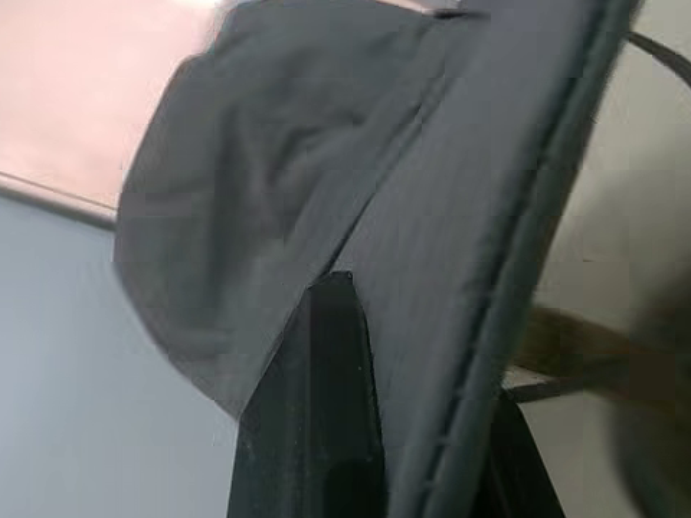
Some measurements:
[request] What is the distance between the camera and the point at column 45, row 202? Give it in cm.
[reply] Depth: 78.5 centimetres.
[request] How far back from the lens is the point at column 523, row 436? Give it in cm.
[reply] Close to 6.9 centimetres.
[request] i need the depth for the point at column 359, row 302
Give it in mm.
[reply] That's 83 millimetres.
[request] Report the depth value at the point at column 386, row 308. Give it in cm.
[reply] Estimated at 7.7 centimetres.
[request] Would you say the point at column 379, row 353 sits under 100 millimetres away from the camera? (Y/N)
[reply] Y
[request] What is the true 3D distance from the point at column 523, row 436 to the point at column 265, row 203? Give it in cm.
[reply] Somewhere around 11.6 centimetres.
